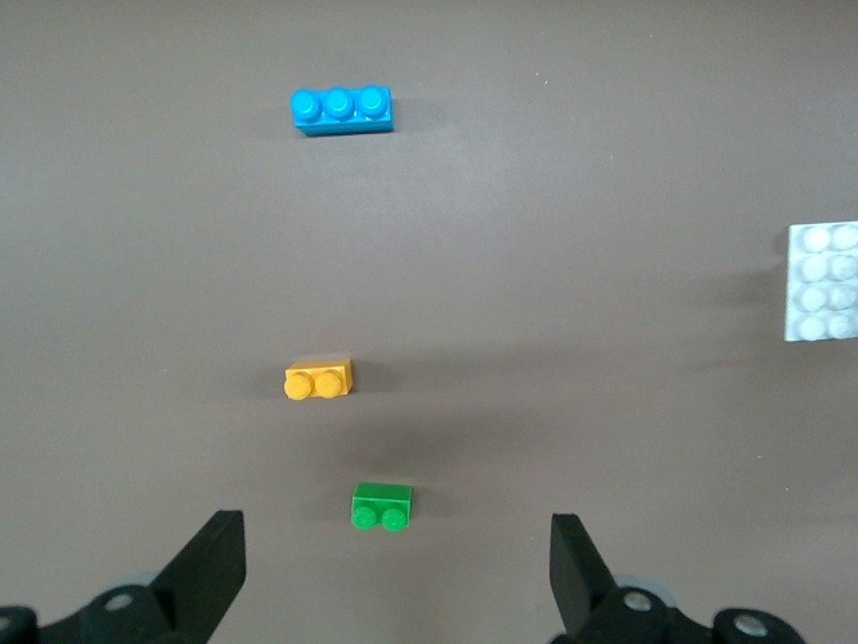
Cropping away the lower part of the picture bit by bit, which of the yellow block at x=317, y=379 or the green brick at x=382, y=503 is the last to remain?
Options: the yellow block | the green brick
Answer: the yellow block
Would pushing the green brick at x=382, y=503 toward the gripper mean moving it leftward in the camera's view?
Options: no | yes
Answer: no
With a dark bar growing down from the image's top, would the green brick at x=382, y=503 stay uncovered longer than the yellow block at x=317, y=379?
Options: yes | no
Answer: yes
